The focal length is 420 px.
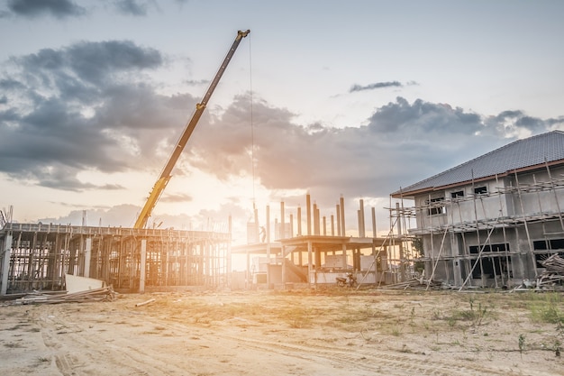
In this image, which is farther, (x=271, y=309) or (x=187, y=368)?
(x=271, y=309)

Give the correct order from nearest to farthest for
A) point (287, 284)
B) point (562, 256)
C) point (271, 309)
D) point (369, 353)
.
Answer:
point (369, 353) → point (271, 309) → point (562, 256) → point (287, 284)

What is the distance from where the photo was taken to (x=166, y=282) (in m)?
32.5

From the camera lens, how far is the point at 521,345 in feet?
24.4

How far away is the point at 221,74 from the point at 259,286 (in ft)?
59.8

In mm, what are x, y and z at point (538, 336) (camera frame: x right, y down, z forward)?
(5403, 3134, 8812)

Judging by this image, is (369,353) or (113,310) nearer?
(369,353)

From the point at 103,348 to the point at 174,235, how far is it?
2498cm

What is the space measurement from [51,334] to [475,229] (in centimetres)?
2339

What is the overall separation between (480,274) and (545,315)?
16.7 meters

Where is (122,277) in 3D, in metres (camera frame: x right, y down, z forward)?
(-12.07, 6.77, 31.72)

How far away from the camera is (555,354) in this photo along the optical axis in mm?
7102

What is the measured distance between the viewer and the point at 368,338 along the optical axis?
9227 millimetres

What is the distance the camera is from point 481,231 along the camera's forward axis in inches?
1045

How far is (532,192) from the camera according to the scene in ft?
80.1

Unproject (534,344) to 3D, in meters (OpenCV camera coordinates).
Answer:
(4.86, 3.01, 8.04)

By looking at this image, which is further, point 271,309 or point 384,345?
point 271,309

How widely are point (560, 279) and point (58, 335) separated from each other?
23.0 metres

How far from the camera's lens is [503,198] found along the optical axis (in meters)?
25.2

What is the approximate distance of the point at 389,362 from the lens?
22.6ft

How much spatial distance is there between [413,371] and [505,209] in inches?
863

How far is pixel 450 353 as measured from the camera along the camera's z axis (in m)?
7.51

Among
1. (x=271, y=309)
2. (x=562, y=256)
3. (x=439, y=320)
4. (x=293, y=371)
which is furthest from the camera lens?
(x=562, y=256)
